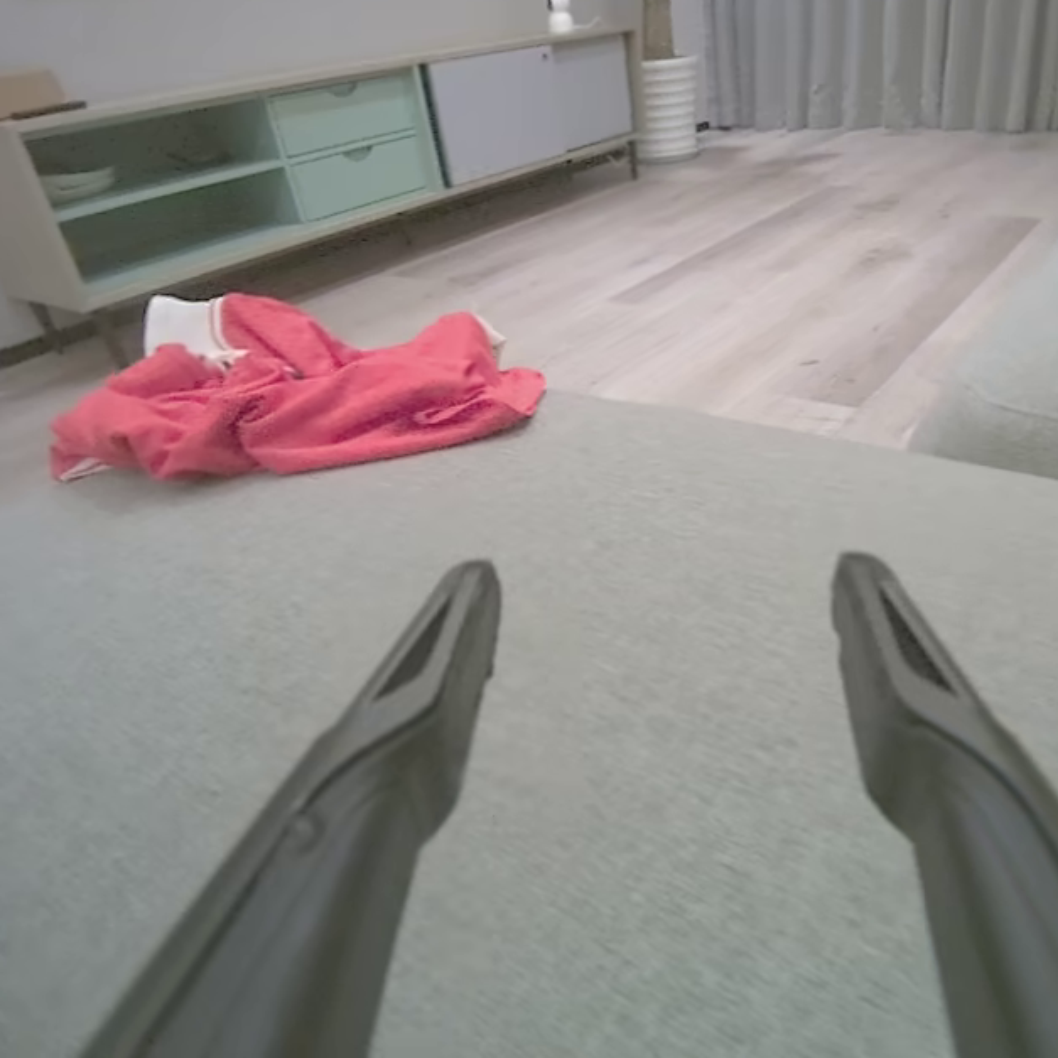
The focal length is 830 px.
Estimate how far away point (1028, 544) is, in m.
0.325
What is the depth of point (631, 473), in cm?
40.7
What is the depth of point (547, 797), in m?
0.238
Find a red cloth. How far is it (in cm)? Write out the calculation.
Position in the image: (313, 405)
Opposite edges: (95, 390), (535, 372)
Size in pixels = √((535 − 95)² + (390 − 372)²) = 440 px
Real size ≈ 26.2 cm
Depth = focal length × real size / size in pixels = 830 × 26.2 / 440 = 49.4 cm
